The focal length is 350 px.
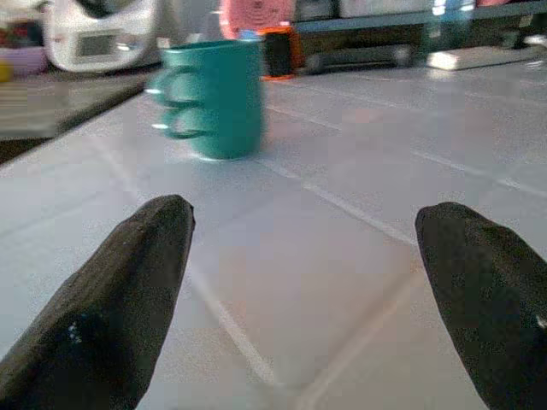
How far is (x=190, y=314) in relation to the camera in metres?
0.154

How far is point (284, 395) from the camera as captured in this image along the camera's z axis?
11.9 centimetres

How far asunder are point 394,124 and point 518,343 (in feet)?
1.072

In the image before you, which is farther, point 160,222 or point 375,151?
point 375,151

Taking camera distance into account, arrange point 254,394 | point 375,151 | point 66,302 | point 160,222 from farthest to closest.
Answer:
point 375,151, point 254,394, point 160,222, point 66,302

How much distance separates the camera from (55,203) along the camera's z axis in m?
0.261

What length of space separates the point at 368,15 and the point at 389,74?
0.180 meters

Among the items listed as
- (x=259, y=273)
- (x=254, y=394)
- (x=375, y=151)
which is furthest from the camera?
(x=375, y=151)

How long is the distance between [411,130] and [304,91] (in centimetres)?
22.3

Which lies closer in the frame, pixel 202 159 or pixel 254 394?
pixel 254 394

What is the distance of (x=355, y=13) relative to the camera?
67.4 cm

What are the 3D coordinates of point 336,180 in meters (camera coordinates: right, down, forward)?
(0.046, -0.015, 0.258)

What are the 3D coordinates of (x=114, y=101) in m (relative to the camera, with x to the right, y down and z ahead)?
(-0.291, -0.181, 0.635)

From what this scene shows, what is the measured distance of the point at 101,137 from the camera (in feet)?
1.338

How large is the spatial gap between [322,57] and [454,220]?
596mm

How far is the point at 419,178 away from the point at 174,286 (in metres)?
0.211

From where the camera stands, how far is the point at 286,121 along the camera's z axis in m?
0.395

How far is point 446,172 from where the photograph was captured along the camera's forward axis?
0.256 m

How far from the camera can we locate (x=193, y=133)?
293mm

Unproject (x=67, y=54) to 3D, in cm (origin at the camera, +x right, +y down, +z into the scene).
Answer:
(-49.5, -35.0, 83.2)

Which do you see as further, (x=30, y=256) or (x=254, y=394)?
(x=30, y=256)

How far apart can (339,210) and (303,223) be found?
0.087ft

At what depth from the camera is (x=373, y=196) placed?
0.761ft
